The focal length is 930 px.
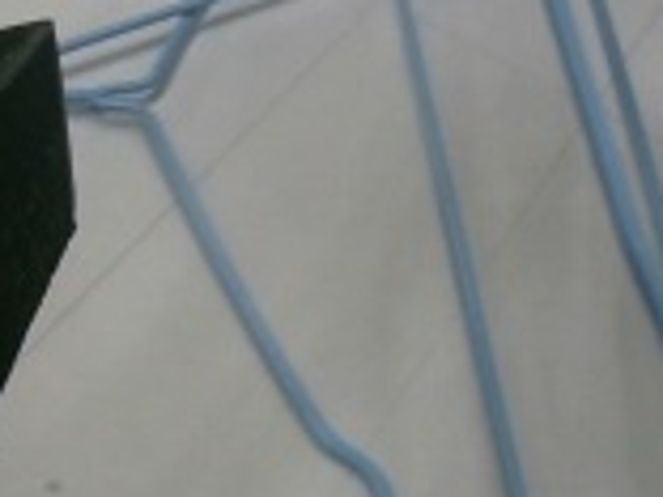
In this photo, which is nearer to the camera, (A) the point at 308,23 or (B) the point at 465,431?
(B) the point at 465,431

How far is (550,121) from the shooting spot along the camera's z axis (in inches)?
12.77

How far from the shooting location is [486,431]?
0.849 ft

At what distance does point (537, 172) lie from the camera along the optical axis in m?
0.311

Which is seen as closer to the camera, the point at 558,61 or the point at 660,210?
the point at 660,210

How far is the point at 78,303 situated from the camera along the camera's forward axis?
270 millimetres

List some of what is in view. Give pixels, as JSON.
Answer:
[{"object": "held hanger", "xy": [597, 142]}]

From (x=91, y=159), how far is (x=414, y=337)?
4.68 inches

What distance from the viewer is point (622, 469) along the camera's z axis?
25.6cm

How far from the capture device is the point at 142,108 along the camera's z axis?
0.310 metres

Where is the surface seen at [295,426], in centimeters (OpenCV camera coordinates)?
(-1.0, 4.8, 25.5)

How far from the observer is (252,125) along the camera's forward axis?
1.027ft

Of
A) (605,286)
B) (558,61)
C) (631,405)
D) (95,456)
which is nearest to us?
(95,456)

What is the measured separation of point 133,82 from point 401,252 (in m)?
0.112

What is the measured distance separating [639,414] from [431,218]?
0.085 m

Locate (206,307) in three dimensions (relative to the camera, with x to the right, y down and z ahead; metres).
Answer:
(-0.037, 0.017, 0.273)

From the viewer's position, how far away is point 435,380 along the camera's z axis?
26.6 centimetres

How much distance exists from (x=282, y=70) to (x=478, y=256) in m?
0.100
